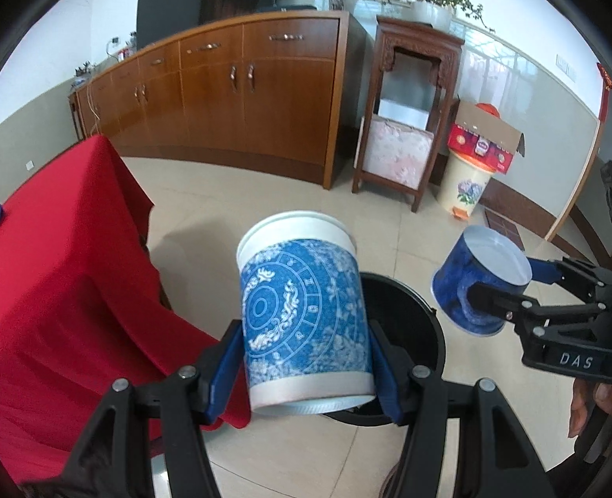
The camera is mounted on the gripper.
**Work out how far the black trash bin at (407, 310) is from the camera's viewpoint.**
approx. 37.7cm

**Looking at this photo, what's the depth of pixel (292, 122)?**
approx. 87.5cm

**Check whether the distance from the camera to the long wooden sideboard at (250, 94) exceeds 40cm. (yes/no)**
yes

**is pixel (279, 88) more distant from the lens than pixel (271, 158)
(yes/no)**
no

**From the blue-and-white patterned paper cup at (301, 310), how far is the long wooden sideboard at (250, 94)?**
approx. 103.0cm

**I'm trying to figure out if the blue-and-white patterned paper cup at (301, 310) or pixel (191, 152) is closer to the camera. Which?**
the blue-and-white patterned paper cup at (301, 310)

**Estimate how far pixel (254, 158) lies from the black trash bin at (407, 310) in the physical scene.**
approx. 96.3cm

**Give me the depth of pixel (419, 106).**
approx. 95.5cm

